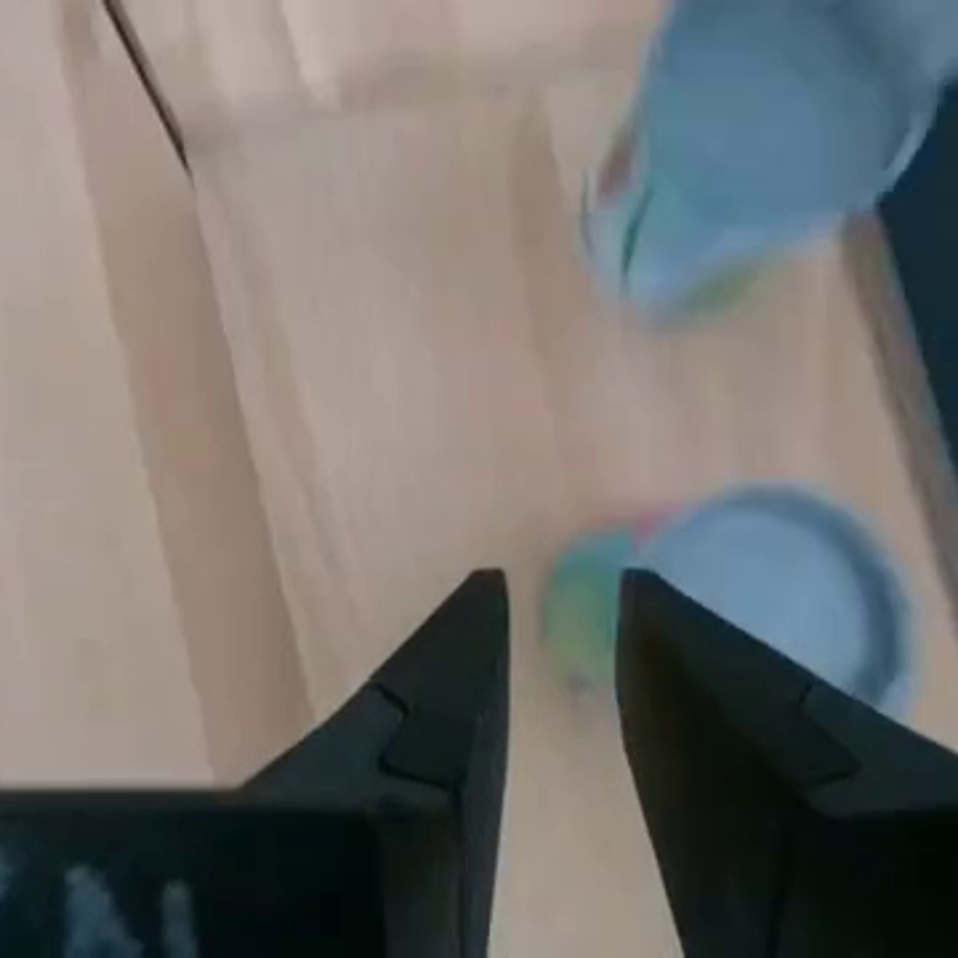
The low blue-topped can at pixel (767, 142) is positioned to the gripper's right.
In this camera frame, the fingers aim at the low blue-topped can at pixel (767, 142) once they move up.
